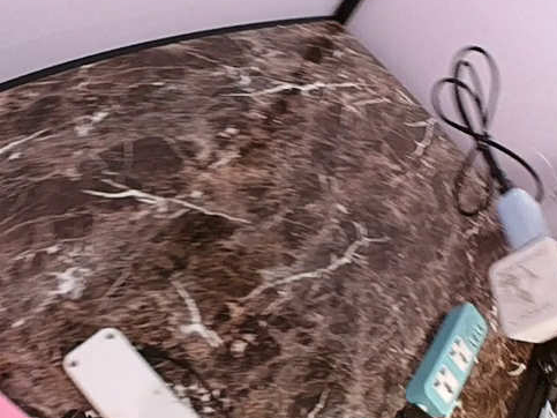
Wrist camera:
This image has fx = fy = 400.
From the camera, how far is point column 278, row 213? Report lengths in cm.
43.7
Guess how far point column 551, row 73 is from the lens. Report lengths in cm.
60.1
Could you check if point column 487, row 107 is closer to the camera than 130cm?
yep
